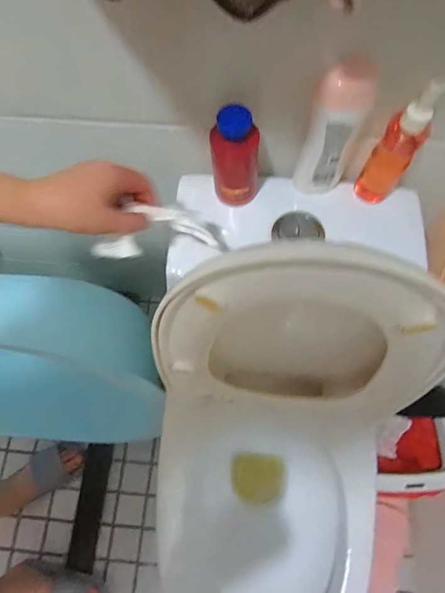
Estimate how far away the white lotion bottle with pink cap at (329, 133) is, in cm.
42.1
